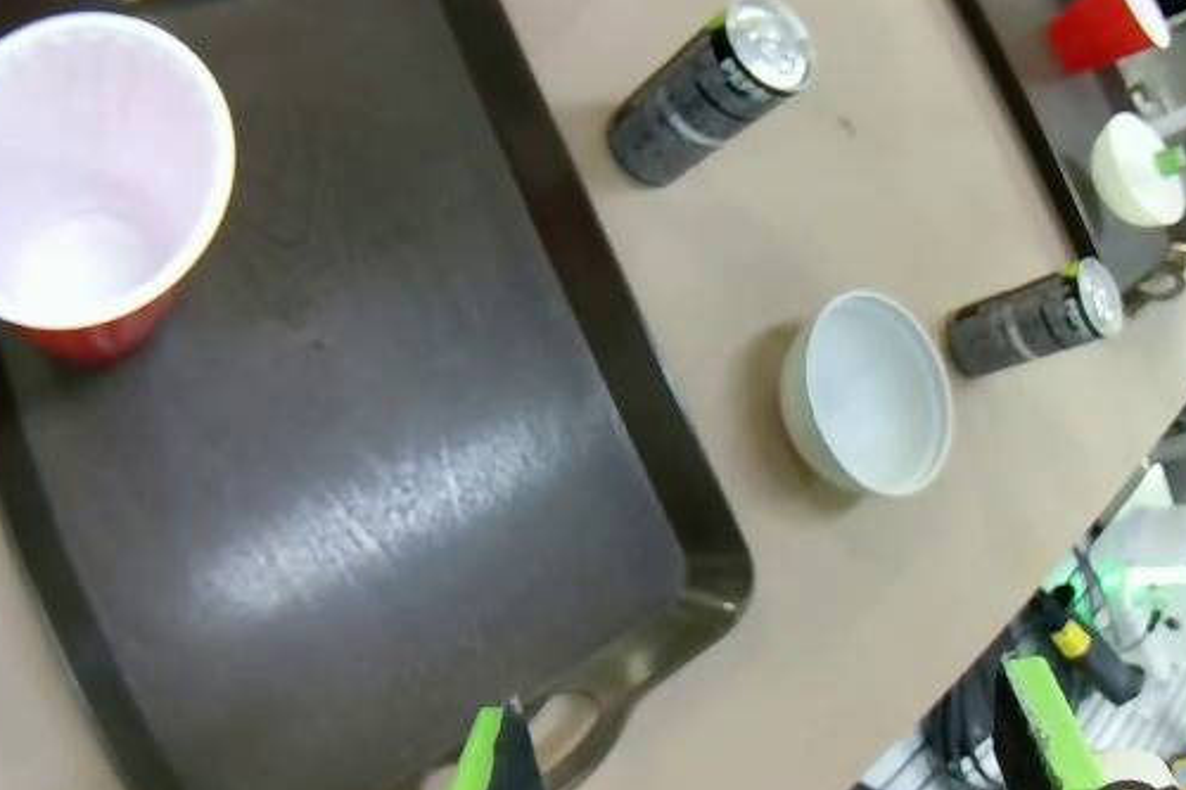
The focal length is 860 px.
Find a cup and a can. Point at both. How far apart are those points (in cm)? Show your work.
Cup: pixel (98, 126), depth ≈ 22.9 cm
Can: pixel (748, 60), depth ≈ 35.7 cm
Offset in the image plane ≈ 22.8 cm
Depth offset = 35.7 − 22.9 = 12.8 cm
Total distance = √(offset in the image plane² + depth offset²) = √(22.8² + 12.8²) = 26.1 cm
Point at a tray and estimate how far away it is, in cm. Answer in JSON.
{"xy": [394, 489], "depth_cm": 32.7}
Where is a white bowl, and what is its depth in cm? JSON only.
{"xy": [869, 411], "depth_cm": 50.2}
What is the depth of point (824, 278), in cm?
51.9
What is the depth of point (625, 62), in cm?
46.6
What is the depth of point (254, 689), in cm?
27.2
